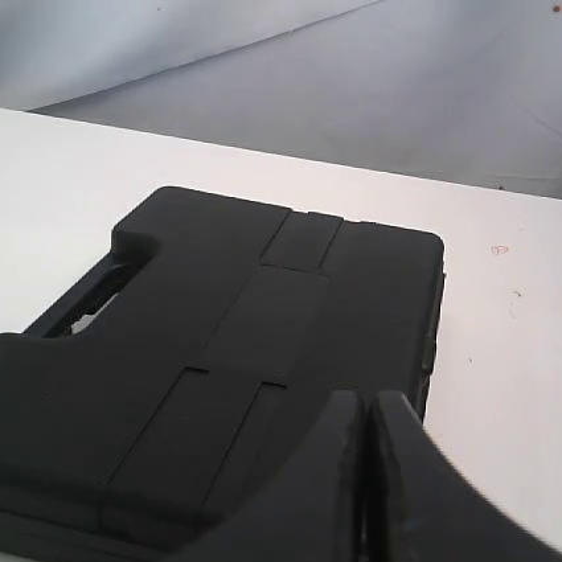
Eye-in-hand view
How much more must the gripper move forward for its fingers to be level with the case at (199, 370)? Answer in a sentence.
Measured along the approach axis, the fingertips are short of the case at (199, 370) by 0.169 meters.
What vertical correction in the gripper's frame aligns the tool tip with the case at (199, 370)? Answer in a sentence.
The up/down move of the end effector in its own frame that lines it up with the case at (199, 370) is 0.066 meters down.
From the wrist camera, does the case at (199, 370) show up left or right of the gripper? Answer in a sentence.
To grasp the case at (199, 370), the jaws have to slide left.
